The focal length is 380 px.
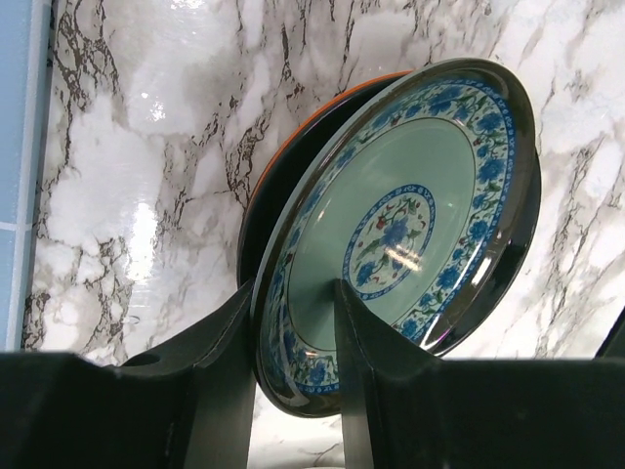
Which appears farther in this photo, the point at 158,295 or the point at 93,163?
the point at 158,295

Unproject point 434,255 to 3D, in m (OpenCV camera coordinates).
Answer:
(0.058, 0.008, 0.188)

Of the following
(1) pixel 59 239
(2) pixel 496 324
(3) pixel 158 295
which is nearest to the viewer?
(1) pixel 59 239

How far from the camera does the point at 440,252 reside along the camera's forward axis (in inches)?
7.42

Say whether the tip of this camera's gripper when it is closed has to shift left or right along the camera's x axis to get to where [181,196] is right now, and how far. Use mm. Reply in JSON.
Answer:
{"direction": "left", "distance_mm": 53}

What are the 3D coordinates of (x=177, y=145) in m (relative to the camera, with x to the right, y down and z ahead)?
(-0.059, -0.040, 0.162)

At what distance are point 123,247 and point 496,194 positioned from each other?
174 millimetres

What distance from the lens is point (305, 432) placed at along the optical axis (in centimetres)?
24.4

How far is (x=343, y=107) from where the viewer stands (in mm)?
129

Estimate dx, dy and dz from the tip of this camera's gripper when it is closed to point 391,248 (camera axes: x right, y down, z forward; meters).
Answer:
(0.040, -0.014, 0.022)

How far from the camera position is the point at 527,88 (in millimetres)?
199

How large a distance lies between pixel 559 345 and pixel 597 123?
0.534 ft

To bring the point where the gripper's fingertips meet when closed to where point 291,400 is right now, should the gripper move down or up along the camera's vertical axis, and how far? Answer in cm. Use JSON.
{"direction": "down", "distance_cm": 4.3}

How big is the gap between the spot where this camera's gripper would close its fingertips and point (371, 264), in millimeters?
37

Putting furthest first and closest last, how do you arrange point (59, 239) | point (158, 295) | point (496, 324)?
1. point (496, 324)
2. point (158, 295)
3. point (59, 239)

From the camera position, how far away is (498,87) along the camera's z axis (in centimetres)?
13.9

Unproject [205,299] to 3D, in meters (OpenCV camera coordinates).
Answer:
(-0.055, 0.030, 0.191)

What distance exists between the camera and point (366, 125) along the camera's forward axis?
0.116 m

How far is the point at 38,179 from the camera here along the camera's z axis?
5.98 inches

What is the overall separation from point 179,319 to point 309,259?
9.0 cm

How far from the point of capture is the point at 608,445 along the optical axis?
2.9 cm

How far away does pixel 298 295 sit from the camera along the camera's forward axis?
0.471 ft

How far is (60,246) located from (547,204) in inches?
10.32

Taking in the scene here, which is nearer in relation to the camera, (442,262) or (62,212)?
(62,212)

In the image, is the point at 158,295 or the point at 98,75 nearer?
the point at 98,75

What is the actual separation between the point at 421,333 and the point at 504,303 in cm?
8.8

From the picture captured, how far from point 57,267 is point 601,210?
1.022 ft
